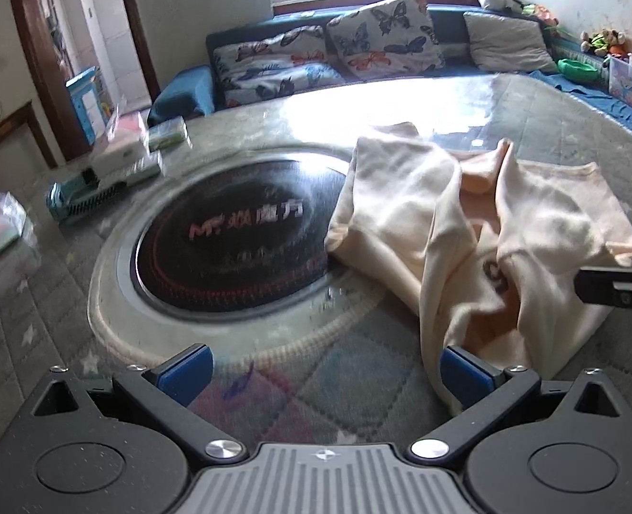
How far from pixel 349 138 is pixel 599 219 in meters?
0.30

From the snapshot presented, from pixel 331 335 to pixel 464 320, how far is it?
0.09 meters

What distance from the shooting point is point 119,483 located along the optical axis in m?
0.04

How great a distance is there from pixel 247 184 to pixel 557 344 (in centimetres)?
33.4

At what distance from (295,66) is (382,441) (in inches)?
72.99

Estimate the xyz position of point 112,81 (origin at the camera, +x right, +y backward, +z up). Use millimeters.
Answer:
(-2554, -3481, 2186)

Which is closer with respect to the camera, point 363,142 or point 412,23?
point 363,142

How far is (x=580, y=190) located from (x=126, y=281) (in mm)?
455

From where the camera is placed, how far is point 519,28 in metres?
1.66

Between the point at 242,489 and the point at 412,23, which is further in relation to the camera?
the point at 412,23

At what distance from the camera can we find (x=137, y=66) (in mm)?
3536

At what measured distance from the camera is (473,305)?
6.81 inches

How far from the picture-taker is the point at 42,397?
68 mm

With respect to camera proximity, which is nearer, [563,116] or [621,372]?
[621,372]

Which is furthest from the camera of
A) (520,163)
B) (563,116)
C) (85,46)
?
(85,46)

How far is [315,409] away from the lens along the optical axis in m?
0.19

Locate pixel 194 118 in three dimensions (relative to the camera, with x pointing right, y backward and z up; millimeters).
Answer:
(-484, -1264, 547)

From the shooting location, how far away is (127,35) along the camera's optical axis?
10.744 feet

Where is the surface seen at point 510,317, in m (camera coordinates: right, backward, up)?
(0.106, -0.171, -0.033)

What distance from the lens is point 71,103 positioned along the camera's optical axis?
194.6 cm

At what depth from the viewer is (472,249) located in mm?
198

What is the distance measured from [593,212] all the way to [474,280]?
0.20 metres

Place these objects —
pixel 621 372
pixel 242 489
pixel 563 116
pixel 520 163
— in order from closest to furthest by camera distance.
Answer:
pixel 242 489 < pixel 621 372 < pixel 520 163 < pixel 563 116
